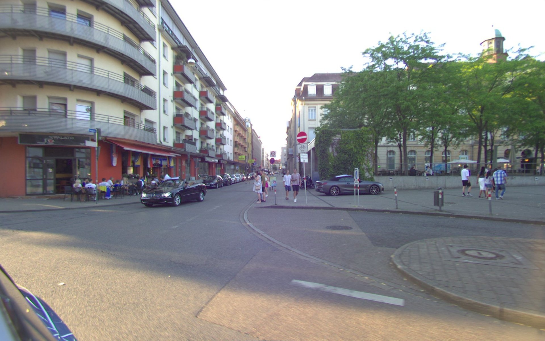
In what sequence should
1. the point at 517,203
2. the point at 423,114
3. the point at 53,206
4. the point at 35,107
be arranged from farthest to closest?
the point at 423,114
the point at 35,107
the point at 53,206
the point at 517,203

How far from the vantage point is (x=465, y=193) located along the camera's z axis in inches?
738

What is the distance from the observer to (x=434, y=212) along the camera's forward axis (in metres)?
11.3

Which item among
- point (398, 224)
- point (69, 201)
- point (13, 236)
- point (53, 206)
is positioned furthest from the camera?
point (69, 201)

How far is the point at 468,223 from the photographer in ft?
29.9

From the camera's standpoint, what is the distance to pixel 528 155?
59799 millimetres

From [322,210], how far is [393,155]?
180ft

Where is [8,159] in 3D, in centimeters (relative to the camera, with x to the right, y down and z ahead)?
(-1568, -57, 1711)

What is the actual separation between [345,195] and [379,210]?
8.22m

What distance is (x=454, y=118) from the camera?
2204cm

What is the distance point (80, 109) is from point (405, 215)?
20.2 m

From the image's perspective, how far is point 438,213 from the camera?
430 inches

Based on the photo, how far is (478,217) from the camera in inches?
395

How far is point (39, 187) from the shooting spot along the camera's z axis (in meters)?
17.8

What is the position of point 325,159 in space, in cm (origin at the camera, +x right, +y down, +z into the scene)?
(468, -80, 2314)

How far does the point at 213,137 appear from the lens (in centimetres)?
4455

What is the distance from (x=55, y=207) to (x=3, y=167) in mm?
6673

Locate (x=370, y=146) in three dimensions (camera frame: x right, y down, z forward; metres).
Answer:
(8.31, -1.80, 23.07)

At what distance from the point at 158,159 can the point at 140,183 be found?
6945 mm

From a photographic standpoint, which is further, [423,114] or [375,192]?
[423,114]

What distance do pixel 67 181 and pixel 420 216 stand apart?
23.3 meters

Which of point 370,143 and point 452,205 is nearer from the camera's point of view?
point 452,205

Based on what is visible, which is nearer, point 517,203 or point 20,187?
point 517,203
